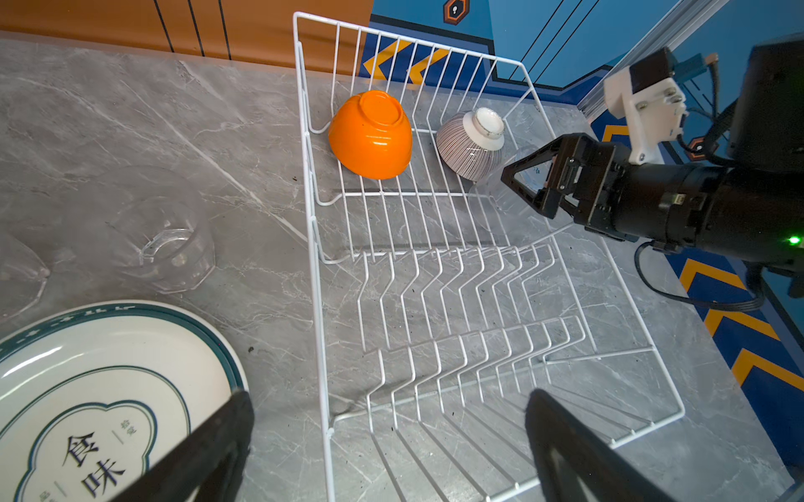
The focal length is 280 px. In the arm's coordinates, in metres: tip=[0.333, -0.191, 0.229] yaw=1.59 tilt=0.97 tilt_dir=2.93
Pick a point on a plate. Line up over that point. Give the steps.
Plate: pixel (100, 360)
Spot straight below the gripper: (320, 404)
Offset right in the image ≈ -0.172 m
Offset up in the image ≈ 0.030 m
Image right, in the arm's axes = (cos(yaw), sin(yaw)) = (cos(1.59), sin(1.59)) = (-0.019, 1.000)
Image up, in the arm's axes = (-sin(yaw), cos(yaw)) = (-1.000, -0.019)
Move = offset right × image right + offset up × image up = -0.172 × (-0.019, 1.000) + 0.030 × (-1.000, -0.019) = (-0.027, -0.173) m
New position = tip + move = (0.333, -0.191) + (-0.027, -0.173) = (0.306, -0.364) m
Distance to move = √((-0.027)² + (-0.173)²) = 0.175 m
Lined up to begin with (within 0.02 m)? 0.175 ≥ 0.02, so no
